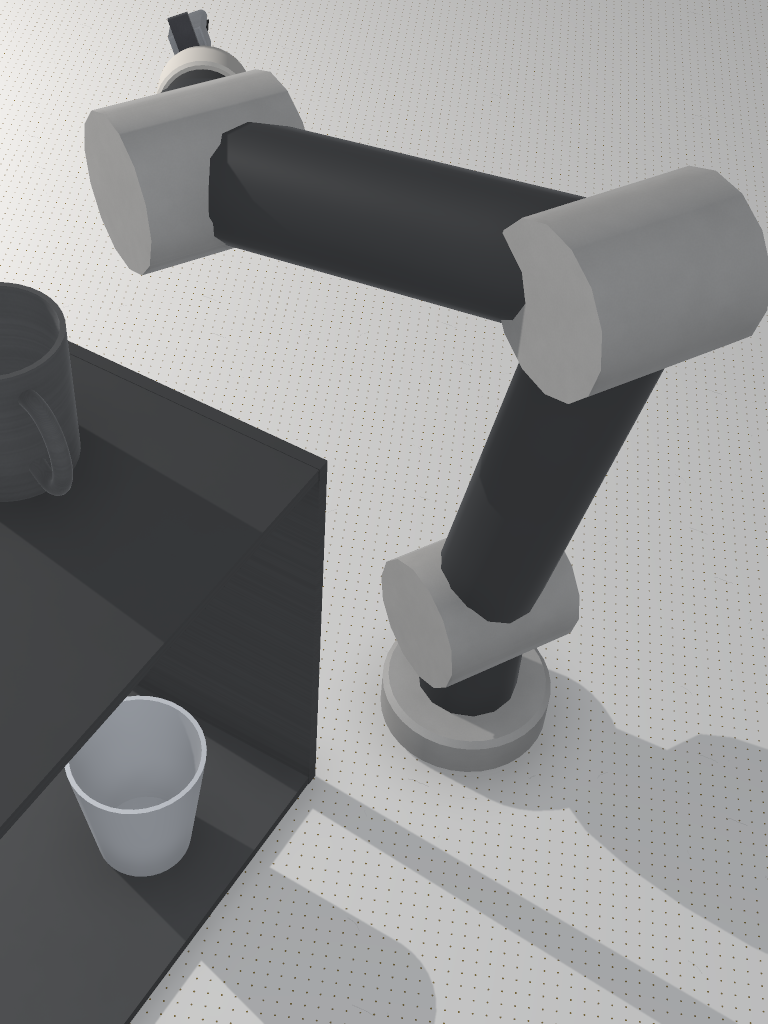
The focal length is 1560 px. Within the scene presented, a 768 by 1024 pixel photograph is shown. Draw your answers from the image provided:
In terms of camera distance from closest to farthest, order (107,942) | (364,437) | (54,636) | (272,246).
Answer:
1. (54,636)
2. (272,246)
3. (107,942)
4. (364,437)

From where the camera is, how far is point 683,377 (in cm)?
137.1

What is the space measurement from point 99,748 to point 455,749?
239 millimetres

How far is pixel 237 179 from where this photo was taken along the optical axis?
0.810 meters

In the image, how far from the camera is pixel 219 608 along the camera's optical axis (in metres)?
0.982

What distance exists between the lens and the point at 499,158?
5.201ft

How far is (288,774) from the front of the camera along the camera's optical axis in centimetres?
105.9

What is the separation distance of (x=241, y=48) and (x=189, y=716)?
3.171ft

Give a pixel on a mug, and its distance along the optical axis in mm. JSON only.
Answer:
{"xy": [35, 397], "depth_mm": 758}

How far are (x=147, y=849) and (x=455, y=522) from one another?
279 mm

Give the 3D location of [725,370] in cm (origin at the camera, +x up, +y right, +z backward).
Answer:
(12.5, 30.3, -138.1)

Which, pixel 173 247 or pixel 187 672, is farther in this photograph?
pixel 187 672

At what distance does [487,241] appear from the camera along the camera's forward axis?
2.454 feet

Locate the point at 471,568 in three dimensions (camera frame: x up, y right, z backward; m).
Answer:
(-0.034, 0.053, -0.945)

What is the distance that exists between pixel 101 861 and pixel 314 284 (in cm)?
61.9

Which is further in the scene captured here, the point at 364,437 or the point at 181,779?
the point at 364,437

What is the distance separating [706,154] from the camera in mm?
1610

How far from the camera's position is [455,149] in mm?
1592
